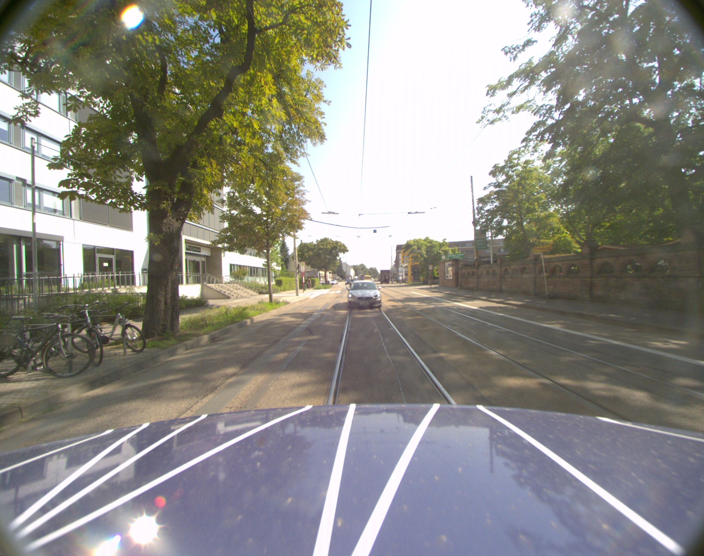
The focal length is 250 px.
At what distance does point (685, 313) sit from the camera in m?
7.92

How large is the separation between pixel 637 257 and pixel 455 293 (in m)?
12.9

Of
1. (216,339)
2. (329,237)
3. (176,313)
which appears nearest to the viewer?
(176,313)

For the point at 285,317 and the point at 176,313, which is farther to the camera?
the point at 285,317

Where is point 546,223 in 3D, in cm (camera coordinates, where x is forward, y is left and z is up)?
(1749, -1367, 409)

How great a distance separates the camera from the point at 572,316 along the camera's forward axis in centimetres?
929

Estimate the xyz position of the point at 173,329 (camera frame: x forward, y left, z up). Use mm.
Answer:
(6706, 4866, -1334)

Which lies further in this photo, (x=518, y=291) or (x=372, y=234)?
(x=372, y=234)

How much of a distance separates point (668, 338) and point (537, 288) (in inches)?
346

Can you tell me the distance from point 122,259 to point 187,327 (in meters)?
18.6

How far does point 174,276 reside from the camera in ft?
22.3

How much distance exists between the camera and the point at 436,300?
1685 cm

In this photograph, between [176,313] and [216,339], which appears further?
[216,339]

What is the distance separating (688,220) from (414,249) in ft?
128

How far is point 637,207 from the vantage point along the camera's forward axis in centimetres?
1183

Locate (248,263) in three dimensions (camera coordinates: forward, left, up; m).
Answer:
(39.29, 16.69, 2.81)

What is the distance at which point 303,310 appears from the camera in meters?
14.1

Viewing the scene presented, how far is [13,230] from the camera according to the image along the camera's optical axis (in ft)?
41.1

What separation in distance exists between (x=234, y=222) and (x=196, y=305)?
534 cm

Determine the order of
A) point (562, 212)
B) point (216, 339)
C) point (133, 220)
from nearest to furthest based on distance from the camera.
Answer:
point (216, 339) < point (133, 220) < point (562, 212)

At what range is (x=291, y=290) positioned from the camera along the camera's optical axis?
35265 mm

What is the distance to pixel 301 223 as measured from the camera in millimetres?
15454

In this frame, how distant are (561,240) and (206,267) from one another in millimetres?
33076
